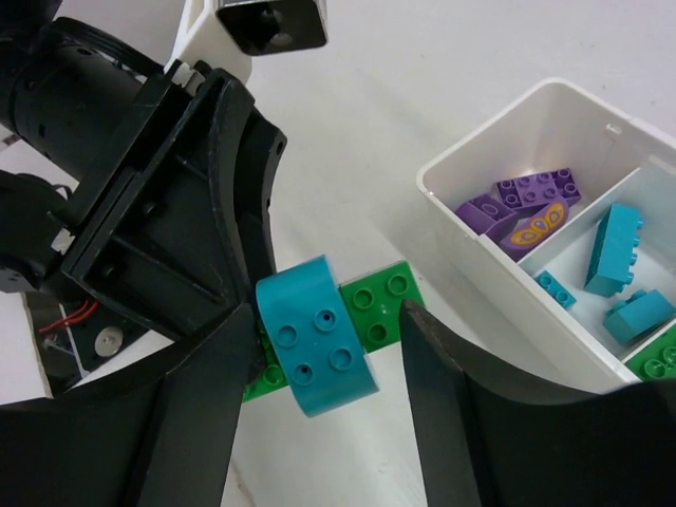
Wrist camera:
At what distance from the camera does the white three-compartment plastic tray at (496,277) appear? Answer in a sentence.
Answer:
In this image, the depth of the white three-compartment plastic tray at (496,277) is roughly 283 millimetres.
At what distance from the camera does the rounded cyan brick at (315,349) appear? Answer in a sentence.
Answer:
In this image, the depth of the rounded cyan brick at (315,349) is roughly 153 millimetres.
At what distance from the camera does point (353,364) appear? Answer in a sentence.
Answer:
In this image, the depth of point (353,364) is roughly 152 millimetres.
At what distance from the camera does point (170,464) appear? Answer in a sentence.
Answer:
In this image, the depth of point (170,464) is roughly 79 millimetres.
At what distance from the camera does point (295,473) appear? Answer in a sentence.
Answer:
In this image, the depth of point (295,473) is roughly 317 millimetres.
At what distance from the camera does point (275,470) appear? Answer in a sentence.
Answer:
In this image, the depth of point (275,470) is roughly 321 millimetres.
